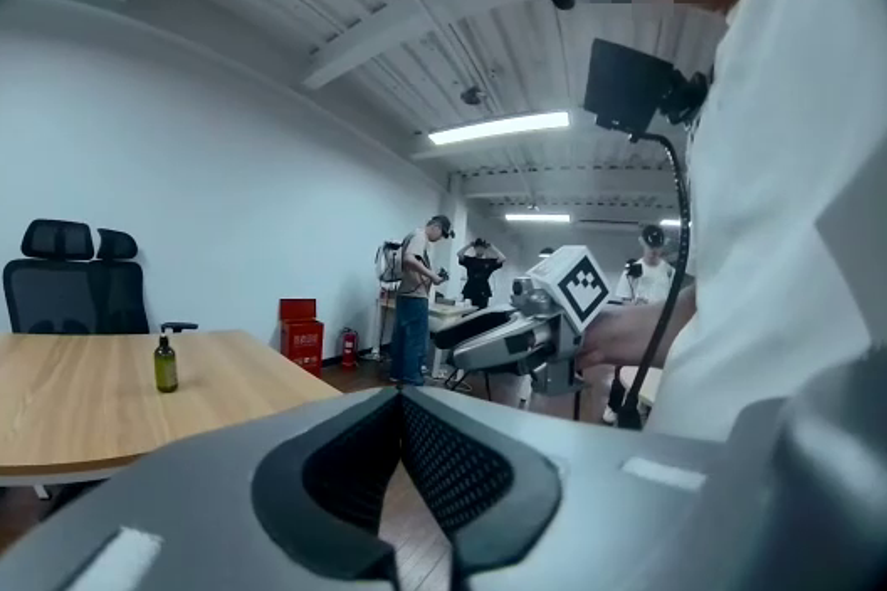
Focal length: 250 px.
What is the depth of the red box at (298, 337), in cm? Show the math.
True size ≈ 30.8 cm
Edges: (281, 337), (323, 337)
Size in pixels = 323 − 281 = 42 px
Depth = focal length × true size / size in pixels = 250 × 30.8 / 42 = 183.3 cm
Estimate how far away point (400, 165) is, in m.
2.717
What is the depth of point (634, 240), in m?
3.699
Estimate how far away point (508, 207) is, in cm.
443.4
